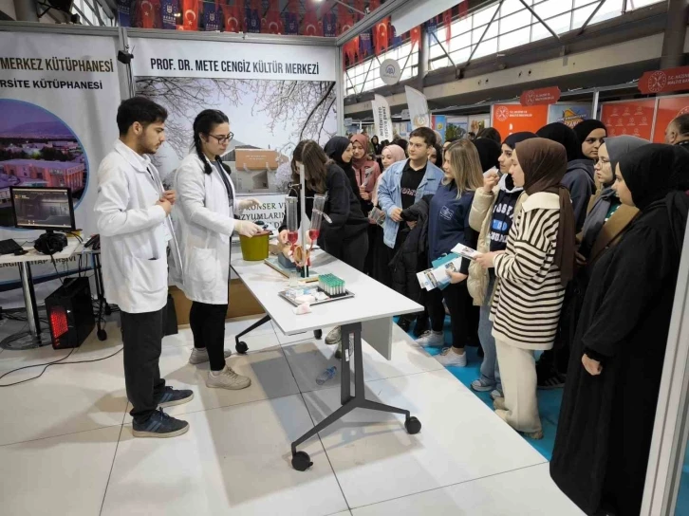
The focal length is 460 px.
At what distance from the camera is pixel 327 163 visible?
283cm

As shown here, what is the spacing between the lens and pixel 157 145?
2.11m

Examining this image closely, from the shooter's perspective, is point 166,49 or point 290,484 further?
point 166,49

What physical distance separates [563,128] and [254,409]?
2372 millimetres

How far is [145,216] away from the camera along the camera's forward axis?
194 cm

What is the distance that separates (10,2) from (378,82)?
471 inches

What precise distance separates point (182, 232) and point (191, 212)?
157 mm

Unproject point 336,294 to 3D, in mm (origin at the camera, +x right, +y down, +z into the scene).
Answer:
(-36, 165, 2080)

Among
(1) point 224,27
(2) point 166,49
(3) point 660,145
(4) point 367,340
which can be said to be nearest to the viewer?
(3) point 660,145

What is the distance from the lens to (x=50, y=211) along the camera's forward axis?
10.8 ft

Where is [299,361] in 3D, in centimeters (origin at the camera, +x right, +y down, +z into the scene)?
(-30, 70, 311)

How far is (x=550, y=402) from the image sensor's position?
2.66 meters

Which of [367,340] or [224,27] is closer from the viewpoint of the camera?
[367,340]

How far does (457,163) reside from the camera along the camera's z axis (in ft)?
9.27

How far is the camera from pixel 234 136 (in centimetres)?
390

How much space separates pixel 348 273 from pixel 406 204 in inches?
47.3

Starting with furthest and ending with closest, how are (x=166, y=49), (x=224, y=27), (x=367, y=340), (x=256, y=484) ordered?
(x=224, y=27) → (x=166, y=49) → (x=367, y=340) → (x=256, y=484)

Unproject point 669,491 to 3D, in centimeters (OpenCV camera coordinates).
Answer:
(85, 61, 121)

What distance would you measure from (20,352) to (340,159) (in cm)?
272

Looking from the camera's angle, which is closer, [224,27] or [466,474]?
[466,474]

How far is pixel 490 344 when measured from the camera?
2688mm

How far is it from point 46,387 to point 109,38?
2595 mm

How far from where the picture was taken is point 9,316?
388 centimetres
